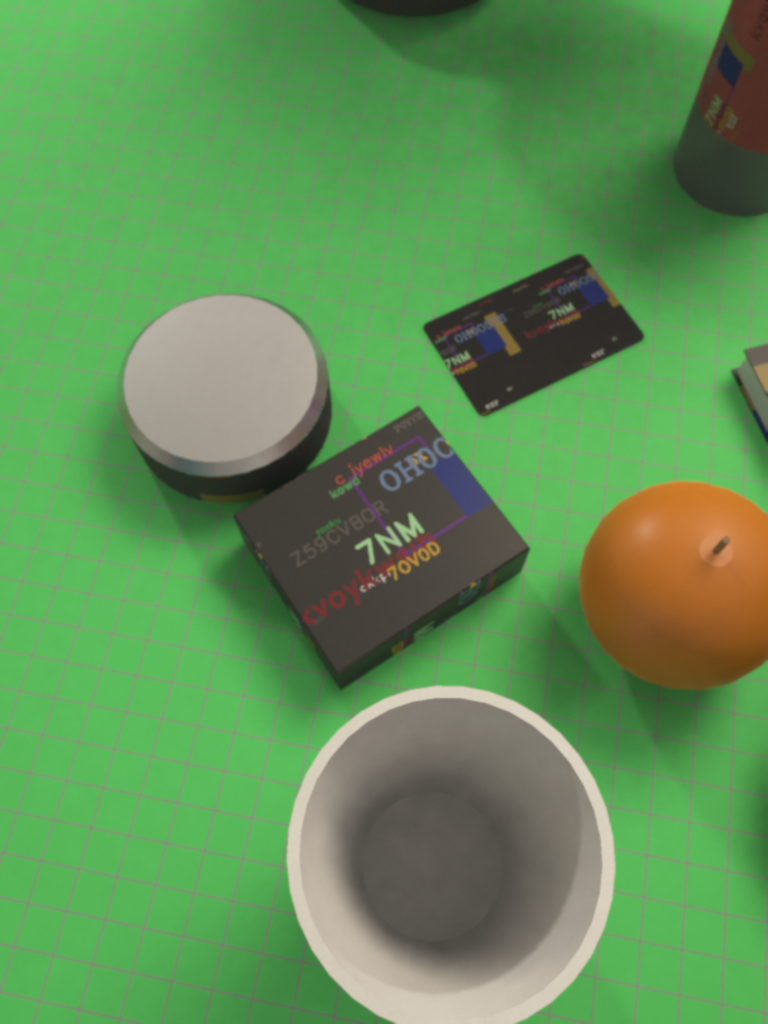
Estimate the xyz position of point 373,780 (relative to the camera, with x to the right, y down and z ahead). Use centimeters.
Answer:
(-0.3, 8.3, 28.3)

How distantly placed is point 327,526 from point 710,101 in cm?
25.3

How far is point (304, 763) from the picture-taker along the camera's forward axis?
33.9 cm

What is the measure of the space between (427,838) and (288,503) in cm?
13.2

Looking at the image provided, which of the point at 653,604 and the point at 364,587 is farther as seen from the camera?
the point at 364,587

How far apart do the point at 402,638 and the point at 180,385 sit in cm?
13.3

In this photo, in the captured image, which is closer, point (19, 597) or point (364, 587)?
point (364, 587)

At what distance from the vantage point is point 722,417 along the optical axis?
1.294 ft

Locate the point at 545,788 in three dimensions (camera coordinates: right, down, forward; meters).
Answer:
(0.045, 0.076, 0.253)

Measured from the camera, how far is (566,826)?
24.6 centimetres

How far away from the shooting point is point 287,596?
335mm

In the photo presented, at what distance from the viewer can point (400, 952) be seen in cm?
27.6

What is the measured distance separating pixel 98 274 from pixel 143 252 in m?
0.02

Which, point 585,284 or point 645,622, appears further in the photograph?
point 585,284

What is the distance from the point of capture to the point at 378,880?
0.32m

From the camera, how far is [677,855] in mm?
326

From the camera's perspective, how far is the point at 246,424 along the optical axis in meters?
0.35

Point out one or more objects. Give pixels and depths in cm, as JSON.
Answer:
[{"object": "card", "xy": [532, 334], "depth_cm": 41.1}, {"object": "can", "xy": [226, 397], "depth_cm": 36.0}]
